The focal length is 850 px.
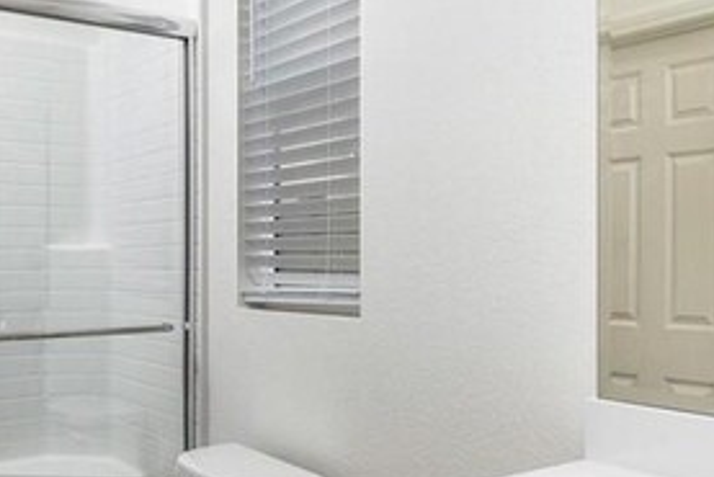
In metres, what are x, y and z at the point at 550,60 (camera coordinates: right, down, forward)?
(0.33, -0.30, 1.44)

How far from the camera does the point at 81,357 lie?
90.0 inches

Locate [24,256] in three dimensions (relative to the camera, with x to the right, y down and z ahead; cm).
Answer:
(-87, 5, 220)

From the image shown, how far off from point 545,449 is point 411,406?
0.35 m

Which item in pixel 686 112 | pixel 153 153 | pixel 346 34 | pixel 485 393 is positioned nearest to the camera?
pixel 686 112

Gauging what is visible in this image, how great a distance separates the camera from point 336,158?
198 centimetres

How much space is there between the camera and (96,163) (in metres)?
2.32

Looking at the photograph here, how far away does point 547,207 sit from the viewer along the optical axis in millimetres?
1435

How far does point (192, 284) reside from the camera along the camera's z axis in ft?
7.95

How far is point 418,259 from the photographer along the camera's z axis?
5.58 feet

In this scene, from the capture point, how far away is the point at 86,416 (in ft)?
7.49

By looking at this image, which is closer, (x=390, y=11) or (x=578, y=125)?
(x=578, y=125)

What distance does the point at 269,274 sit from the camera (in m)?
2.24

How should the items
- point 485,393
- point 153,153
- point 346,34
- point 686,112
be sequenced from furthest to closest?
point 153,153 → point 346,34 → point 485,393 → point 686,112

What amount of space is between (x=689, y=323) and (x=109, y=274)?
5.22 feet

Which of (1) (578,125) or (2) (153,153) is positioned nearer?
(1) (578,125)

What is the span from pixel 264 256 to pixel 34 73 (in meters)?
0.79

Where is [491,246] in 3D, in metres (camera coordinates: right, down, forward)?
(0.24, 0.01, 1.54)

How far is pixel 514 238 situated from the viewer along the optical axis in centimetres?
150

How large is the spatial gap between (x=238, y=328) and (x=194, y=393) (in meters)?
0.28

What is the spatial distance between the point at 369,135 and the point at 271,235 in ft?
1.67

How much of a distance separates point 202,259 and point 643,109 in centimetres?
145

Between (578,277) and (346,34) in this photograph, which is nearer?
(578,277)
